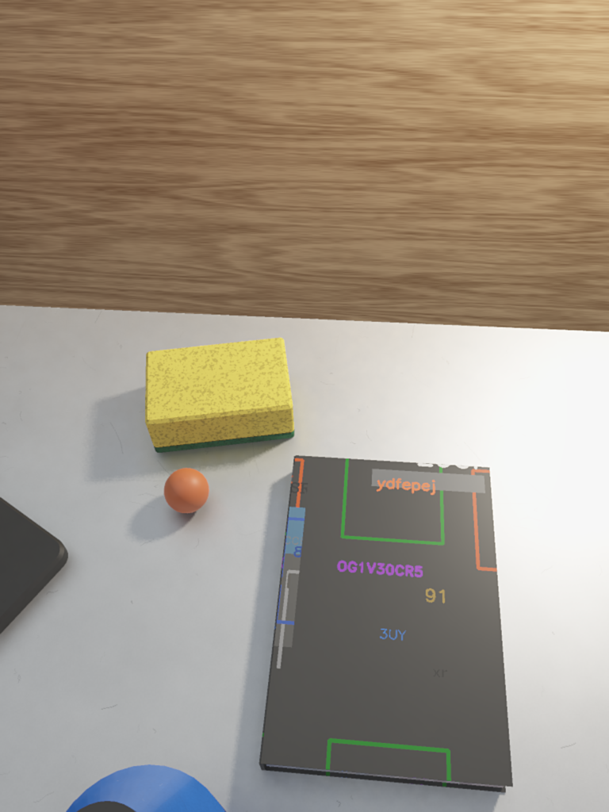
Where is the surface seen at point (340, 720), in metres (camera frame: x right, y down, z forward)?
(0.018, 0.158, 0.366)

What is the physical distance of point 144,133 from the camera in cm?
71.7

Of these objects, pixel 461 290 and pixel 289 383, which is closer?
pixel 289 383

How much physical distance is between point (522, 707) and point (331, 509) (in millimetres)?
148

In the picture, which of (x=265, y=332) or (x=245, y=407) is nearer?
(x=245, y=407)

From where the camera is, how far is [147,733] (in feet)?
1.253

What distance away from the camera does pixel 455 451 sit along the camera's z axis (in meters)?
0.480

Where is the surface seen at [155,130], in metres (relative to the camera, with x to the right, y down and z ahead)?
(-0.147, -0.270, 0.713)

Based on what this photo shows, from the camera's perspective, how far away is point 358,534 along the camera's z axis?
16.79 inches

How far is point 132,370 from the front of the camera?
1.731ft

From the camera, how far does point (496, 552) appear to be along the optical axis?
41.7cm

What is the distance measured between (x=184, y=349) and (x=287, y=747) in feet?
0.839

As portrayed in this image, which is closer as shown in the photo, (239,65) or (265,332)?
(265,332)

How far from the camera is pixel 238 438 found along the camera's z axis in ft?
1.585

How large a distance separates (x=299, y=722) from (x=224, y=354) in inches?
9.21

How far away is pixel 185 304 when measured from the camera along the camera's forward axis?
909 mm

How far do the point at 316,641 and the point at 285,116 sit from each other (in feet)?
1.641
